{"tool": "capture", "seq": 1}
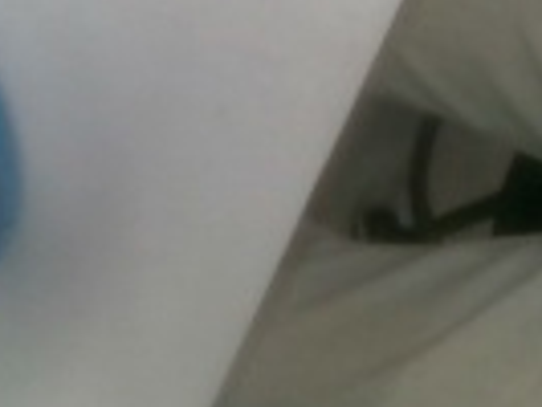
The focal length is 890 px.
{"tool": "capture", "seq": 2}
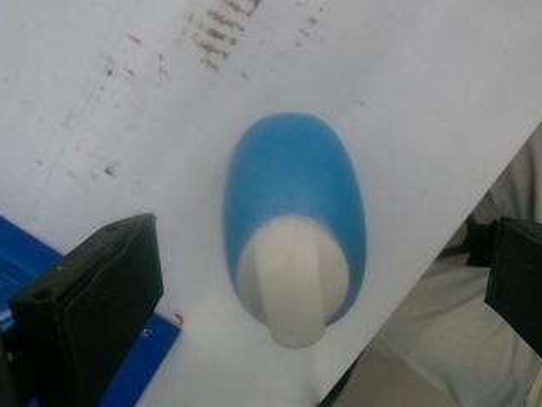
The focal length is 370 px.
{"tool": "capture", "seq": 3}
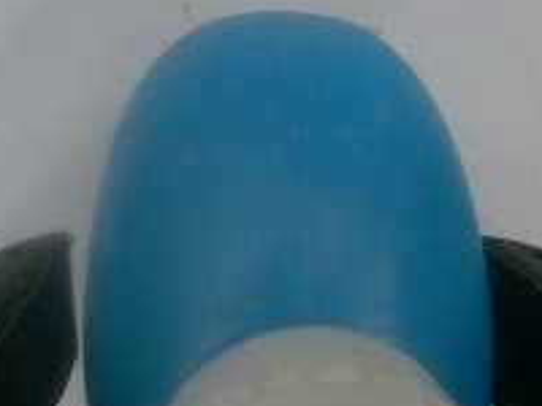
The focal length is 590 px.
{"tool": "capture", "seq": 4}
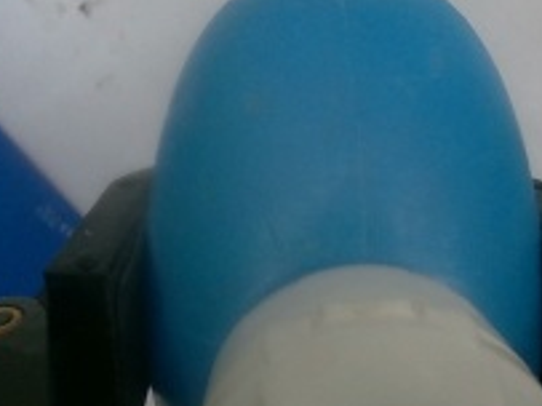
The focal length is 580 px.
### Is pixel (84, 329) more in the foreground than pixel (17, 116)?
yes

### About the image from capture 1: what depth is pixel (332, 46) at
29.8 cm

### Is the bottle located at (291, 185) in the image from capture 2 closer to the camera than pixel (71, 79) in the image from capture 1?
yes

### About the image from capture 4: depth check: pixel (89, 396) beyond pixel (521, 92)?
no

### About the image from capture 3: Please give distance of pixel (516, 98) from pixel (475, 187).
3.6 cm

